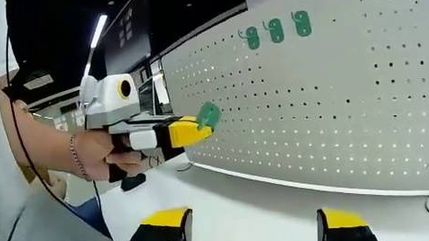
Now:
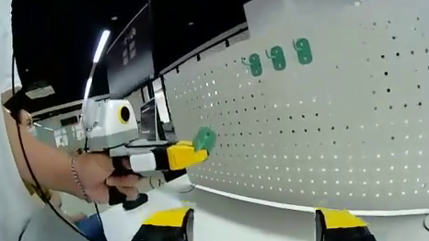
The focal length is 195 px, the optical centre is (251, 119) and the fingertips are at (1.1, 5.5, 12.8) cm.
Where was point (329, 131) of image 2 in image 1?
[329, 105]
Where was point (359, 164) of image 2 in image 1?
[360, 139]
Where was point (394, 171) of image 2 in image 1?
[396, 149]
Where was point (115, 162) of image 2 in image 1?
[115, 139]
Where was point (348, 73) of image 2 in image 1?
[348, 46]
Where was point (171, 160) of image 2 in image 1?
[173, 137]
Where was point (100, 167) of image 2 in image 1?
[100, 145]
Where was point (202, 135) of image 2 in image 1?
[206, 111]
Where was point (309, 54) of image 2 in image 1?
[308, 26]
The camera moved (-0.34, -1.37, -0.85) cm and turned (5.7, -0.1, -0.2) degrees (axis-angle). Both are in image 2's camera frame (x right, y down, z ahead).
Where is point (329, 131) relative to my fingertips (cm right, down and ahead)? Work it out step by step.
Same point in image 1: (329, 105)
Lens distortion: small
Without the rotation = (329, 105) rotated by (-5.7, 0.1, 0.2) degrees = (329, 125)
Shift in y = 125 - 131 = -6 px, too small to triangulate
Depth ~ 31.8 cm
Right of the camera ~ 13.4 cm
Down from the camera ~ 2.0 cm
From the fingertips = (right, down, depth) - fingertips = (13.4, 2.0, 31.8) - (1.1, 5.5, 12.8) = (12.3, -3.5, 19.0) cm
Between the fingers? no
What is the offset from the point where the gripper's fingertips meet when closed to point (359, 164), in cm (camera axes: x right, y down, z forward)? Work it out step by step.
Same point in image 1: (360, 139)
Lens distortion: too large to triangulate
Depth ~ 29.4 cm
Right of the camera ~ 18.6 cm
Down from the camera ~ 7.7 cm
From the fingertips = (right, down, depth) - fingertips = (18.6, 7.7, 29.4) - (1.1, 5.5, 12.8) = (17.5, 2.2, 16.6) cm
Between the fingers? no
